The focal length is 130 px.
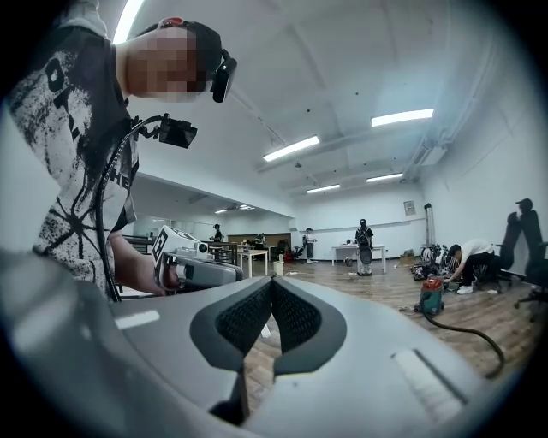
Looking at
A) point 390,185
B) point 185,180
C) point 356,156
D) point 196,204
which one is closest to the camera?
point 185,180

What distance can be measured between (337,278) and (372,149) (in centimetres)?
369.8

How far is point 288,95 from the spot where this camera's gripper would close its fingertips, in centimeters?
303.6

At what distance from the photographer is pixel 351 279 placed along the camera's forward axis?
2.78 metres

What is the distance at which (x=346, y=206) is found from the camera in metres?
4.98

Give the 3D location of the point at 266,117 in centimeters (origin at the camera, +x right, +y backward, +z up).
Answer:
(-13.8, -249.4, 218.2)

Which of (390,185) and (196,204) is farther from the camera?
(196,204)

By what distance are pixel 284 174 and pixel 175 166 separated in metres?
3.44

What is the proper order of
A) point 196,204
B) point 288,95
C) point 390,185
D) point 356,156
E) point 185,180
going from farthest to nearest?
point 196,204
point 390,185
point 356,156
point 185,180
point 288,95

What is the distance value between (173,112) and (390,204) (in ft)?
23.78

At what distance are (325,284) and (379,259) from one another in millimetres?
3261

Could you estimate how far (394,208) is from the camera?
387.5 centimetres

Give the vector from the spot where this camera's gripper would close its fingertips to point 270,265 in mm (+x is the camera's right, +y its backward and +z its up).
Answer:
(-101, -4678, -1858)

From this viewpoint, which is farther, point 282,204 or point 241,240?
point 241,240

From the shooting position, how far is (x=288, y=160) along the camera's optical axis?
3.61 metres

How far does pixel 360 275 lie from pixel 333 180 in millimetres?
3281

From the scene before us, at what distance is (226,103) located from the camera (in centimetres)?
209.7

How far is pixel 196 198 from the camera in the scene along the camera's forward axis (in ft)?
18.30

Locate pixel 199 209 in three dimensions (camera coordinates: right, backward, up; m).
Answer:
(-3.594, -5.927, 0.320)

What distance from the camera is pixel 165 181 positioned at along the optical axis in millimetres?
2289

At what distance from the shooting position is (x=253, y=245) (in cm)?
625.7

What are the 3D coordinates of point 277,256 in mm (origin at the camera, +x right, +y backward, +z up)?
(228, -5921, -1898)

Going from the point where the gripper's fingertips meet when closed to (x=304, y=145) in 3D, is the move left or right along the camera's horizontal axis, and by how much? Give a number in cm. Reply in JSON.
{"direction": "right", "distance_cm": 58.8}

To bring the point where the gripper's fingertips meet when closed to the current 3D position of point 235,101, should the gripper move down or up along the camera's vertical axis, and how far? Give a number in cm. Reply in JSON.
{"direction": "up", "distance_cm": 237.6}

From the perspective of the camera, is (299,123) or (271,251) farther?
(271,251)

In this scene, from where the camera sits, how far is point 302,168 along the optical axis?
4.10 m

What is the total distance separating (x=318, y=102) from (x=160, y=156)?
3410mm
